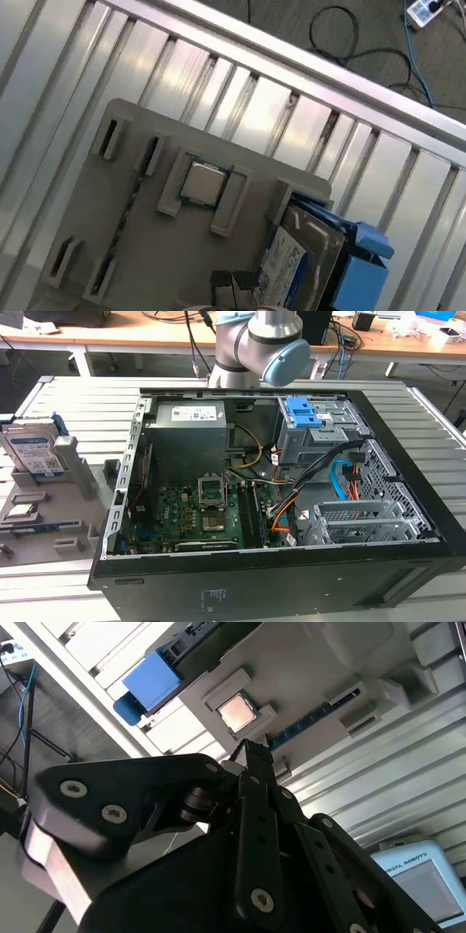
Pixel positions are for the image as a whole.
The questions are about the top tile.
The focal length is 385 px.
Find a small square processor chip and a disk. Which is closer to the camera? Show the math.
Small square processor chip: at (199, 182), depth: about 32.0 cm
Disk: at (293, 263), depth: about 23.6 cm
Depths: 23.6 < 32.0
Closer to the camera: disk
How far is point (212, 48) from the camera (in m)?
0.343
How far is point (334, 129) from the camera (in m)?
0.344
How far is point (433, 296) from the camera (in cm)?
34.2
